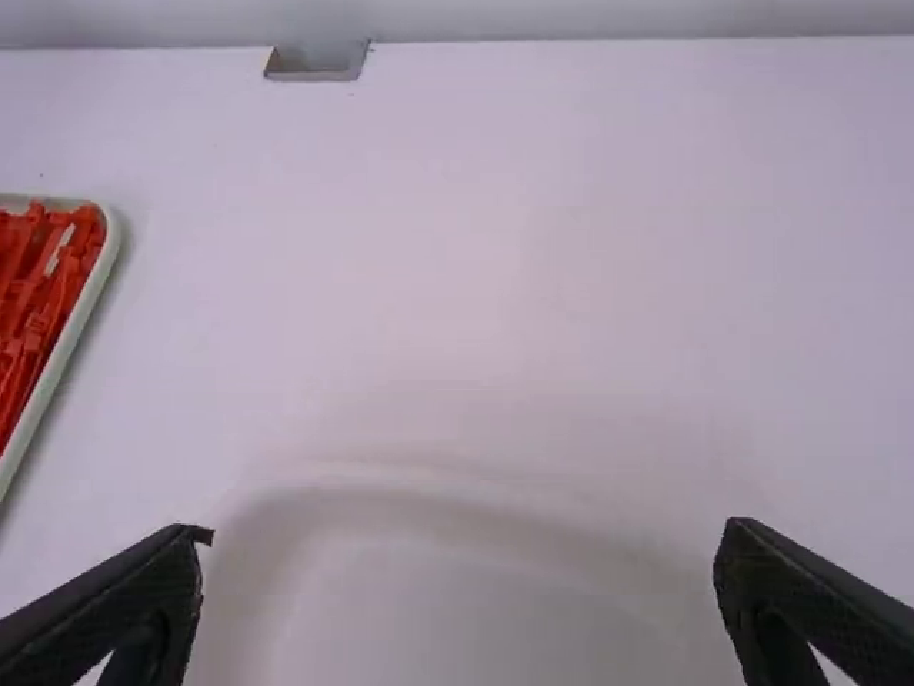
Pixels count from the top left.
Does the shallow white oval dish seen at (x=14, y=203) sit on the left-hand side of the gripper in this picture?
Yes
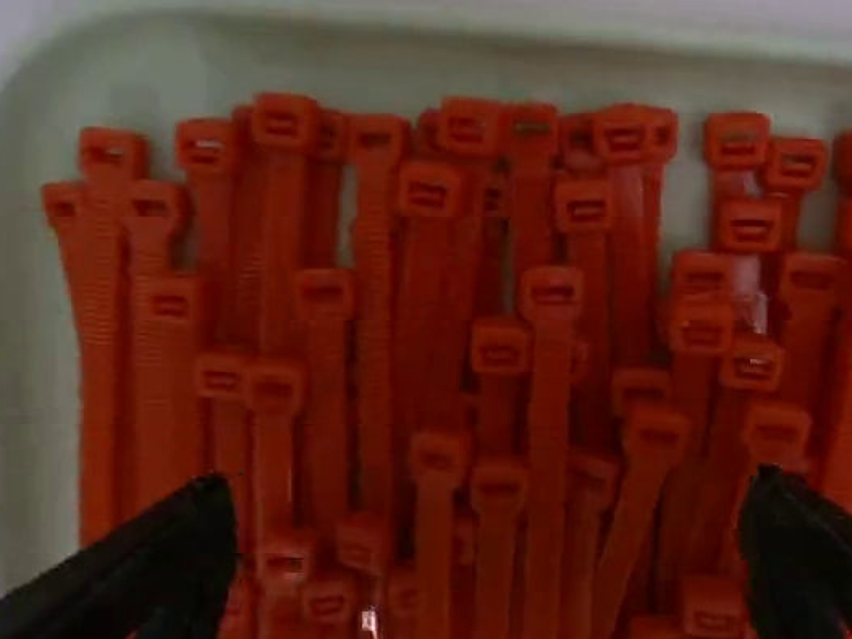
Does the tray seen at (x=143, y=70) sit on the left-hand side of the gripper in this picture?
Yes
